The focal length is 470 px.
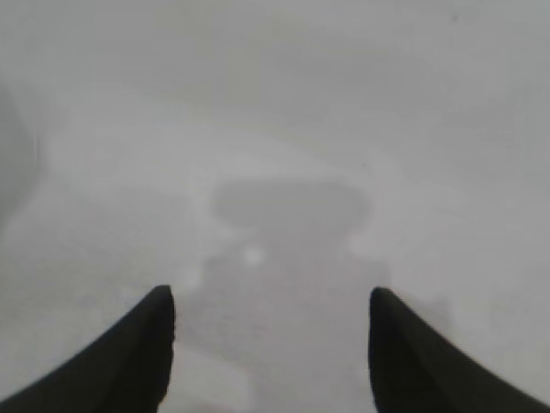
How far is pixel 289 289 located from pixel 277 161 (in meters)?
0.069

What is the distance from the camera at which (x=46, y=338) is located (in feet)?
0.825

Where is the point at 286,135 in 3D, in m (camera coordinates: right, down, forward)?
(0.006, -0.039, 0.258)

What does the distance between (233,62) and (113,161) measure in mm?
87

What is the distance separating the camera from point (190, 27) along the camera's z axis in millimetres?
269

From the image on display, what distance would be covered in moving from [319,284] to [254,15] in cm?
15.6

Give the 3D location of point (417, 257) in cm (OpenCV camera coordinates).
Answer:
(7.4, 2.6, 24.6)

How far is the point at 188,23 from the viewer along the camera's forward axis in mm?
269

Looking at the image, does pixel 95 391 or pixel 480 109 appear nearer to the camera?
pixel 95 391

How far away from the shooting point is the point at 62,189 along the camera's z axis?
26.1 centimetres

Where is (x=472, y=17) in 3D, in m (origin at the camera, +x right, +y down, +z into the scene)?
(0.109, -0.104, 0.260)

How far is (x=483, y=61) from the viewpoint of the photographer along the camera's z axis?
0.257m

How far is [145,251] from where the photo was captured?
0.832ft

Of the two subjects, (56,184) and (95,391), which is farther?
(56,184)

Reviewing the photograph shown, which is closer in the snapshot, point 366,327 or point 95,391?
point 95,391

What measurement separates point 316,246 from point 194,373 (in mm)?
91

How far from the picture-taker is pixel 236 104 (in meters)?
0.262

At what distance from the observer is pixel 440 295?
243mm

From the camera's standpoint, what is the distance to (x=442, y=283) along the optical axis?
0.801ft

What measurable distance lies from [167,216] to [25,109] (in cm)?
10.3

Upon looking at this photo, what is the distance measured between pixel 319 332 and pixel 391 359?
0.144 metres
